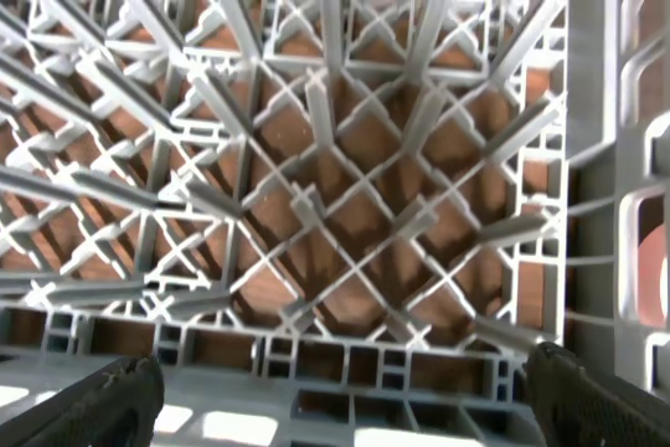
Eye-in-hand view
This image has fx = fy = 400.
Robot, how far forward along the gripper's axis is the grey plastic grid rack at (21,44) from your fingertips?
22.9cm
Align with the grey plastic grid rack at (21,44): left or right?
left
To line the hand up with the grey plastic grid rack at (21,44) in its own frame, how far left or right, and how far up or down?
left 21.9cm, up 6.3cm
